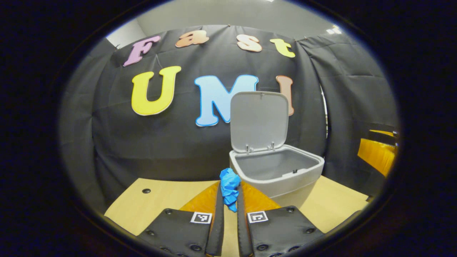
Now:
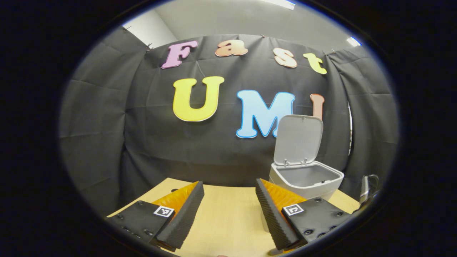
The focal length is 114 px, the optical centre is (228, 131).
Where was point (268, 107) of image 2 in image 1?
[229, 91]
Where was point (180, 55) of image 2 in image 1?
[142, 51]
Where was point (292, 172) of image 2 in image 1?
[257, 161]
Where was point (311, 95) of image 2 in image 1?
[277, 77]
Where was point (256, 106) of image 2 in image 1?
[215, 92]
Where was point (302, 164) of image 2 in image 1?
[270, 149]
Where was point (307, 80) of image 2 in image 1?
[273, 63]
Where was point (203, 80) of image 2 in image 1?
[160, 71]
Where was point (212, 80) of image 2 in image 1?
[169, 70]
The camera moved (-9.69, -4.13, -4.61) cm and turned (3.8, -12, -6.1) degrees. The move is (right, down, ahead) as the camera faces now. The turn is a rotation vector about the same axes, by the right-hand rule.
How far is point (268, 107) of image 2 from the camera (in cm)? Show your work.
Match in image 1: (229, 91)
Lens distortion: too large to triangulate
Depth ≈ 71.6 cm
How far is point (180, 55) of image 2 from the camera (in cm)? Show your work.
Match in image 1: (142, 51)
Lens distortion: too large to triangulate
Depth ≈ 74.2 cm
